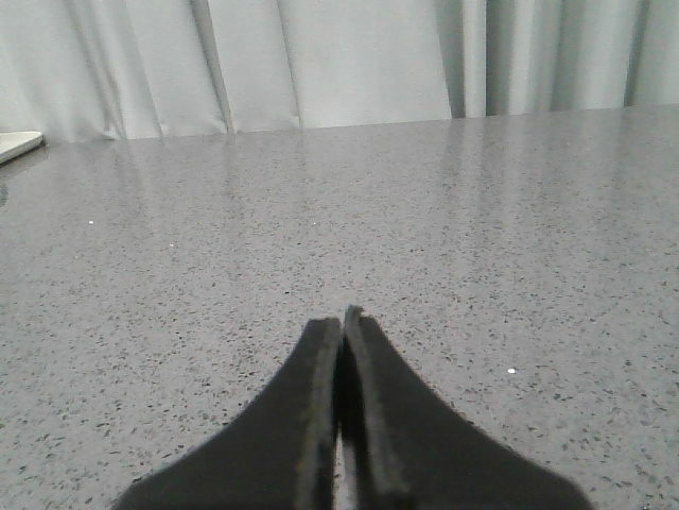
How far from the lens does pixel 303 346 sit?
0.316 ft

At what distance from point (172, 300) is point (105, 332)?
3.9 centimetres

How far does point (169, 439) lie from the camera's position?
0.682 ft

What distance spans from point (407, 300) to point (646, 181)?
262 millimetres

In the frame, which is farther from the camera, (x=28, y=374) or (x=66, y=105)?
(x=66, y=105)

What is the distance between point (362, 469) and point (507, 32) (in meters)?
0.626

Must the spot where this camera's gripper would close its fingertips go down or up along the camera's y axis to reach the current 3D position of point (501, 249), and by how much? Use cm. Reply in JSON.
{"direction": "up", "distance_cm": 2.3}

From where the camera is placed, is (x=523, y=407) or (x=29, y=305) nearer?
(x=523, y=407)

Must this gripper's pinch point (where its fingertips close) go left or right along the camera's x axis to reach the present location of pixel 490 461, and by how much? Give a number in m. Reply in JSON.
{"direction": "right", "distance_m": 0.017}

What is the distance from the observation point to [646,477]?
17.8cm

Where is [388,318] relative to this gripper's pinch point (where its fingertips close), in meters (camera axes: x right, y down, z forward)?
(0.026, 0.011, 0.157)

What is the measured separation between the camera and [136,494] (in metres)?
0.053

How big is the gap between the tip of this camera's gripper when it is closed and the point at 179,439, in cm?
12.1

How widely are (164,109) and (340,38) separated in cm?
23.1

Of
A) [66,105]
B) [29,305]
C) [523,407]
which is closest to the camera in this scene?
[523,407]

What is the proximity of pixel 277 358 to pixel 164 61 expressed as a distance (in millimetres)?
482

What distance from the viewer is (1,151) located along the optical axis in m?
0.609

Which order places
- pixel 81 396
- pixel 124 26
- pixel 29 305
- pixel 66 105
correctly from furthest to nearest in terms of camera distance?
pixel 66 105 > pixel 124 26 > pixel 29 305 > pixel 81 396

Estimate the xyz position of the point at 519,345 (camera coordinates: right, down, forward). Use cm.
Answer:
(8.4, 5.3, 24.6)

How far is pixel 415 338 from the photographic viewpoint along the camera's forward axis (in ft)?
0.838

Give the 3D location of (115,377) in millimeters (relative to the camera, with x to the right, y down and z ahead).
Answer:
(-105, 67, 245)

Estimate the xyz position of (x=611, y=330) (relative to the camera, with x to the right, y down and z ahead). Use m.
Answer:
(0.129, 0.046, 0.252)

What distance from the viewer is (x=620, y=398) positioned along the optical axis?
212 millimetres

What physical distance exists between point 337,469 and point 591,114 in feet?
1.900

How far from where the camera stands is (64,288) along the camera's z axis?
32.6 centimetres

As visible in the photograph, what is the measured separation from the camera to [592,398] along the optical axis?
0.698ft

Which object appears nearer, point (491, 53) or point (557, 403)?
point (557, 403)
